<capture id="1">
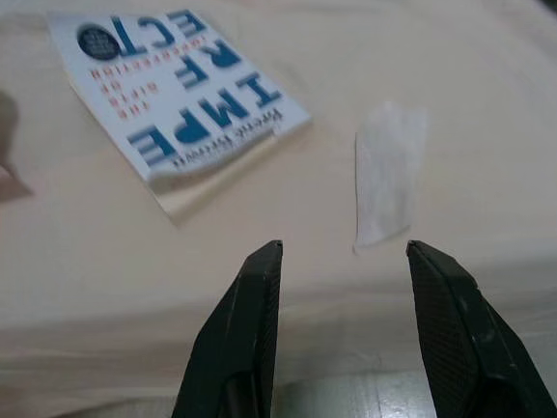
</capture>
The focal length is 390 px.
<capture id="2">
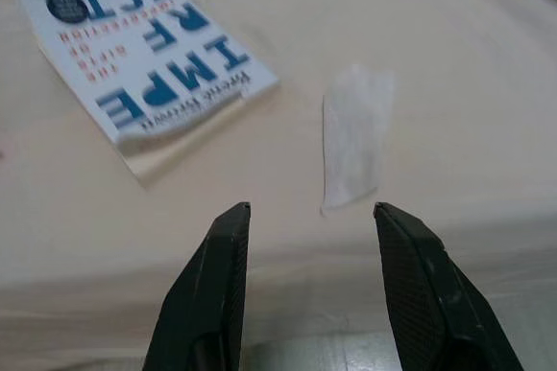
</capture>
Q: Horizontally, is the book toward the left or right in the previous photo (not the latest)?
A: left
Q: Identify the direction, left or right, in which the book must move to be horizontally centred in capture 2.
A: right
